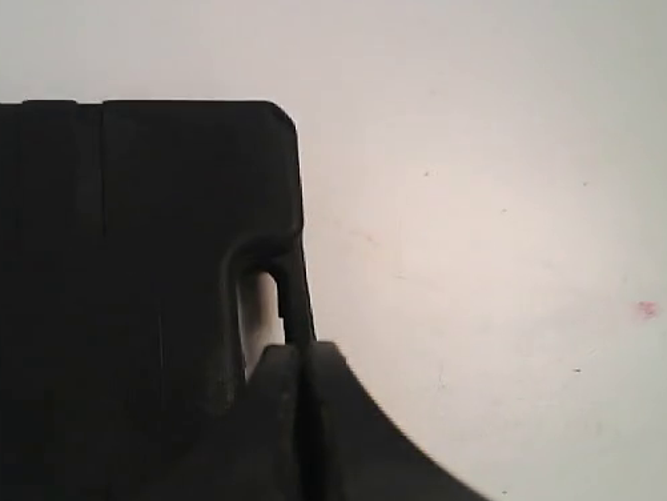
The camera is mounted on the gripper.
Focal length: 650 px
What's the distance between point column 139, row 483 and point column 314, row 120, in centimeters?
about 23.9 centimeters
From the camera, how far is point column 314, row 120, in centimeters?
about 41.8 centimeters
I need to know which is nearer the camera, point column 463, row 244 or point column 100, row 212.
point column 100, row 212
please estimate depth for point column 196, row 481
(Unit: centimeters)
about 7.1 centimeters
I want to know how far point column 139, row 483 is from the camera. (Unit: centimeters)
about 28.2 centimeters
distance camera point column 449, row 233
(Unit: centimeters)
about 42.0 centimeters
